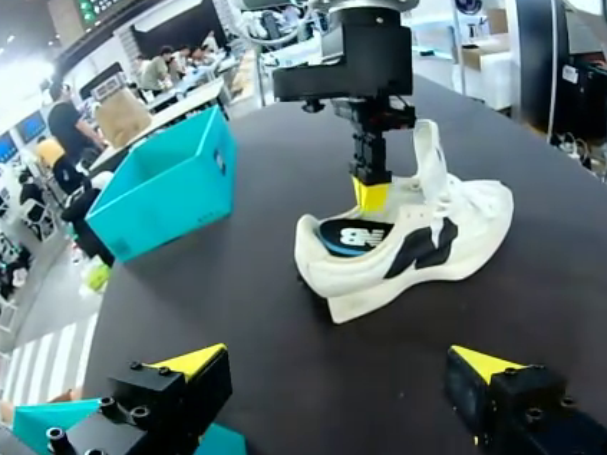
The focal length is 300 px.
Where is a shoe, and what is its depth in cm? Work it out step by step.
Position in the image: (439, 227)
Endpoints: (324, 298), (463, 182)
Size in pixels = √((463 - 324)² + (298 - 182)²) = 181 px
Actual size ≈ 20.4 cm
Depth = focal length × actual size / size in pixels = 300 × 20.4 / 181 = 33.8 cm
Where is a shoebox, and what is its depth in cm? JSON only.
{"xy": [172, 185], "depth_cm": 48.8}
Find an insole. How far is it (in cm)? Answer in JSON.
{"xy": [345, 236], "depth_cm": 31.7}
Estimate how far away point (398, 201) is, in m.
0.338
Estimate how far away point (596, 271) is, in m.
0.285
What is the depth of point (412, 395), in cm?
26.3
